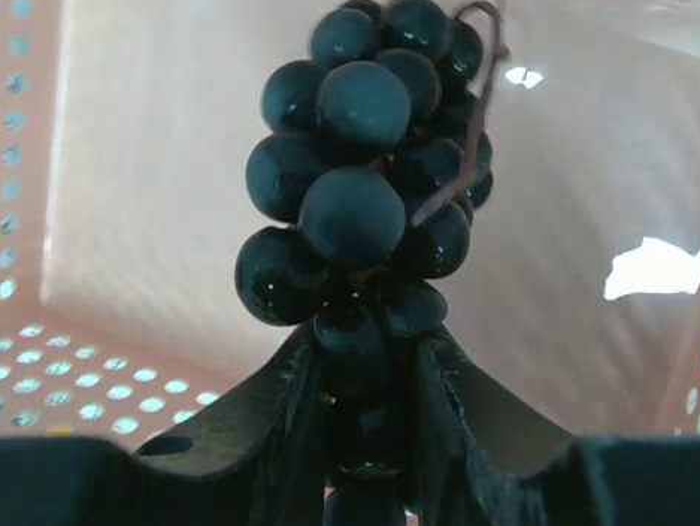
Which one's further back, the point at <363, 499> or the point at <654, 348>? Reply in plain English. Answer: In this photo, of the point at <363, 499> and the point at <654, 348>, the more distant one is the point at <654, 348>.
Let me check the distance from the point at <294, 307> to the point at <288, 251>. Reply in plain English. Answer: In the real scene, the point at <294, 307> and the point at <288, 251> are separated by 11 millimeters, point to point.
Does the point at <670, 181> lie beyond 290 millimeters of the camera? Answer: No.
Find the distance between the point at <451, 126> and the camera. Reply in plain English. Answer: The point at <451, 126> is at a depth of 142 millimeters.
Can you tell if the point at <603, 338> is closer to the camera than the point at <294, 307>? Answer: No.
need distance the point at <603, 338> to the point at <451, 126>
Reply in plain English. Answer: Taking depth into account, the point at <603, 338> and the point at <451, 126> are 120 millimeters apart.
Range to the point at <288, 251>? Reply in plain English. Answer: The distance from the camera to the point at <288, 251> is 122 millimeters.
